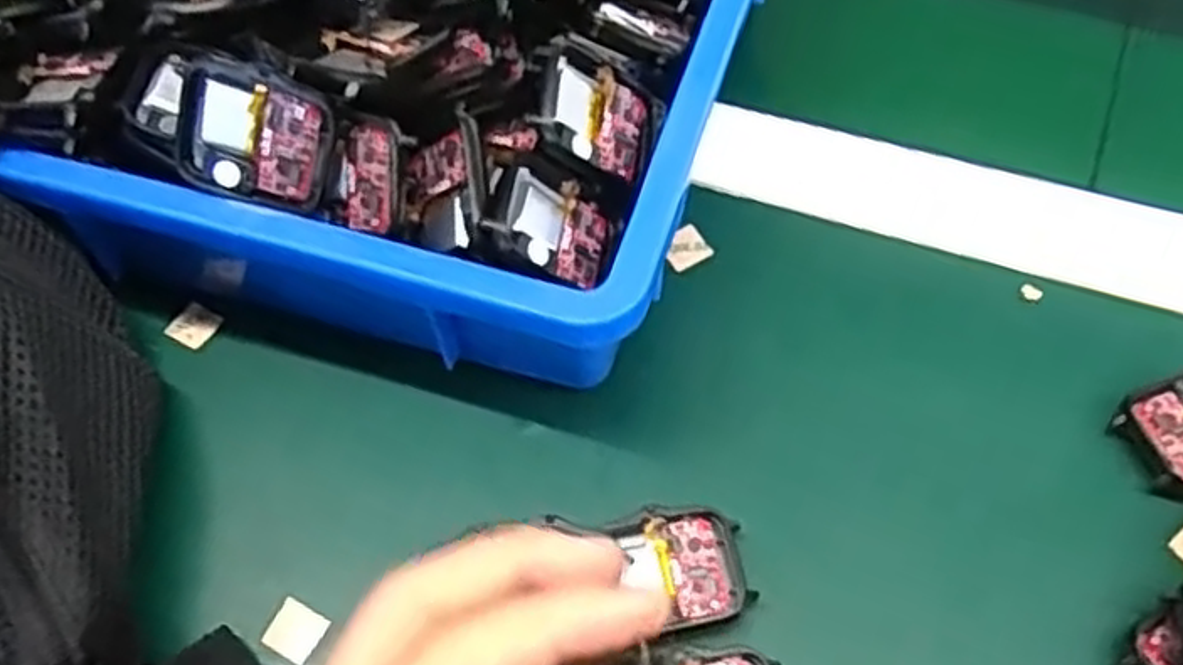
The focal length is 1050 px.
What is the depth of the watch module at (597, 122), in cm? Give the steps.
Edge pixels: (539, 85), (652, 139)
Actual span ≈ 3.8 cm
Apparent span = √((652 − 539)² + (139 − 85)²) = 125 px
Depth = focal length × actual span / apparent span = 1050 × 3.8 / 125 = 31.9 cm
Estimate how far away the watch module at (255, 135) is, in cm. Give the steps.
Edge pixels: (179, 116), (332, 153)
Actual span ≈ 4.6 cm
Apparent span = √((332 − 179)² + (153 − 116)²) = 157 px
Depth = focal length × actual span / apparent span = 1050 × 4.6 / 157 = 30.8 cm
